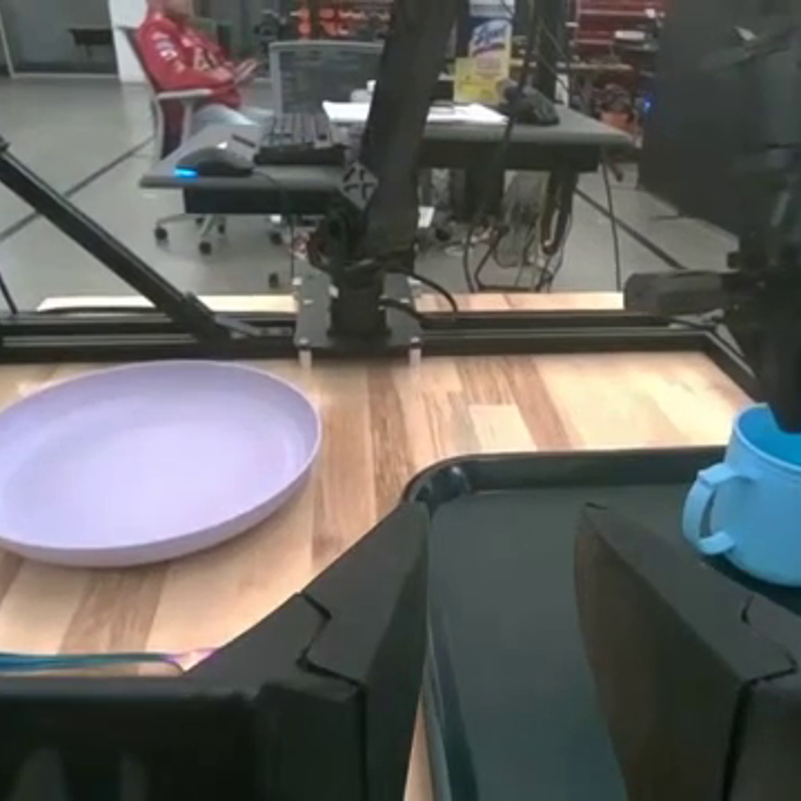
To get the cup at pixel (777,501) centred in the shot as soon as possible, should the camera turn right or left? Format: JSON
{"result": "right"}
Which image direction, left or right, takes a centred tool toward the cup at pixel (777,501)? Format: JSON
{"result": "right"}
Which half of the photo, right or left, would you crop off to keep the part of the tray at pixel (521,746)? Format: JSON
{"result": "left"}
